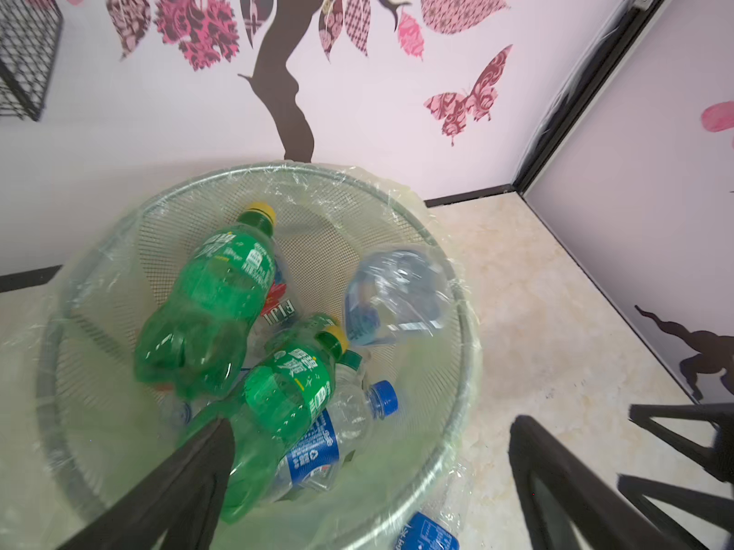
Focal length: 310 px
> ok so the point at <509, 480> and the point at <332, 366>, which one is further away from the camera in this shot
Comparing the point at <332, 366> and the point at <509, 480>, the more distant object is the point at <509, 480>.
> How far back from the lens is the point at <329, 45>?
The distance from the camera to the point at <329, 45> is 408 mm.
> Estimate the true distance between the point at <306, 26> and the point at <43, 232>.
Straight-line distance, the point at <306, 26> to the point at <43, 232>: 457 mm.
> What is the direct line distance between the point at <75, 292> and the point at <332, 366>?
A string stretched from the point at <75, 292> to the point at <332, 366> would measure 177 mm.
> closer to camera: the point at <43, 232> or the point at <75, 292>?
In the comparison between the point at <43, 232> and the point at <75, 292>, the closer to the camera is the point at <75, 292>.
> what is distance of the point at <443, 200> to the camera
The camera is separated from the point at <443, 200> by 740 mm.
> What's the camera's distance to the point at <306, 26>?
By my estimate, the point at <306, 26> is 379 mm from the camera.
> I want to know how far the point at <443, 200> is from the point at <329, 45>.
Measured in 3D, the distance from the point at <443, 200> to the point at <329, 45> is 426 mm.
